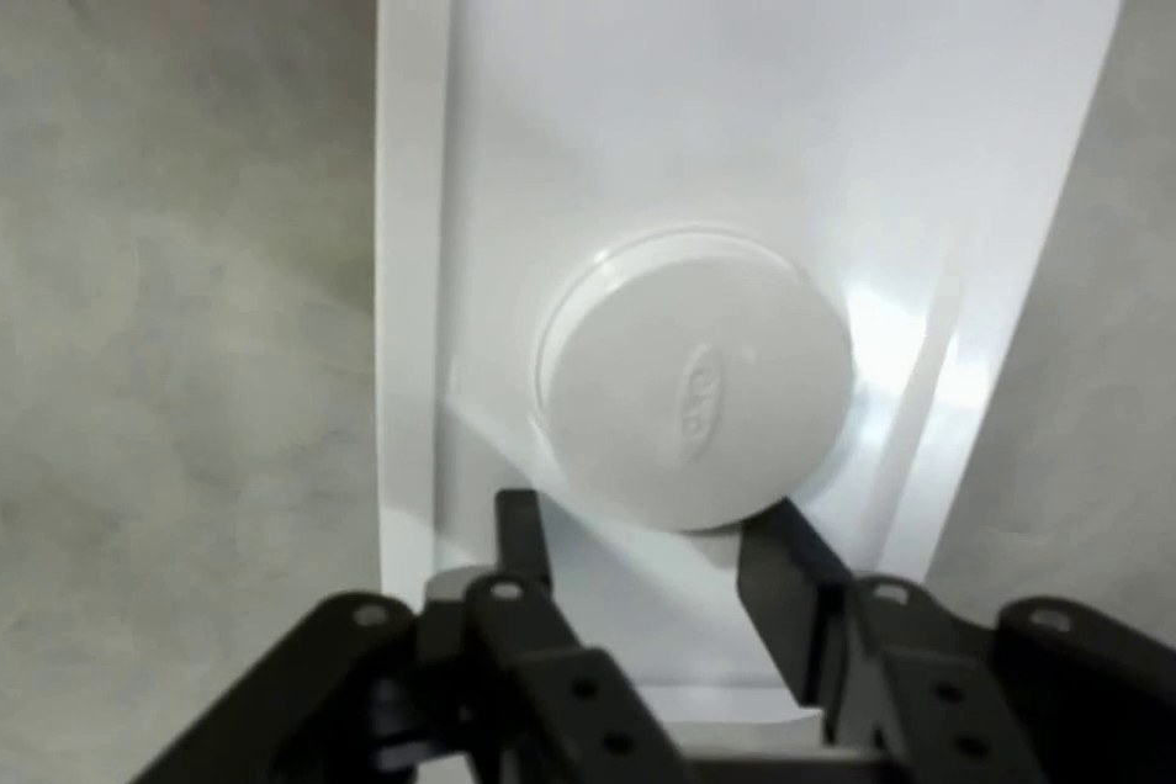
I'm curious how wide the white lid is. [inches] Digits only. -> 2.1
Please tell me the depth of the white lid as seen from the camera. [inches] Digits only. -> 5.9
